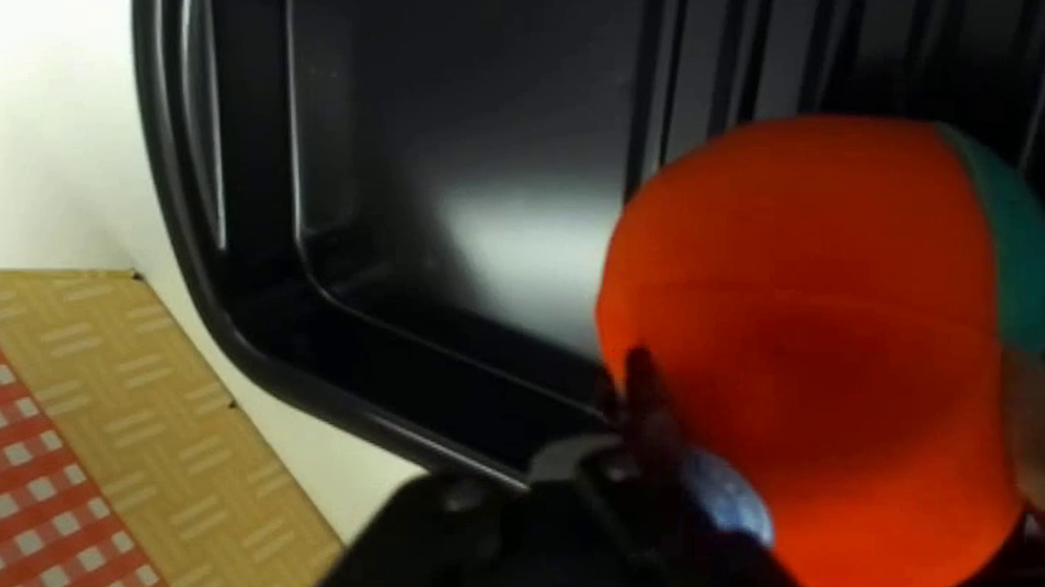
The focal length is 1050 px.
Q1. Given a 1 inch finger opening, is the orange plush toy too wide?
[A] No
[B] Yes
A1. [B] Yes

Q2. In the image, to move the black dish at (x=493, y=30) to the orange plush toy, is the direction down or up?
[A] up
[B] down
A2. [B] down

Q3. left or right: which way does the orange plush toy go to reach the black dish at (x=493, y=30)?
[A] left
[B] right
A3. [A] left

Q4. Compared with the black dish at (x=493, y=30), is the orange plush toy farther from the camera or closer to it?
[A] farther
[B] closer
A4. [B] closer

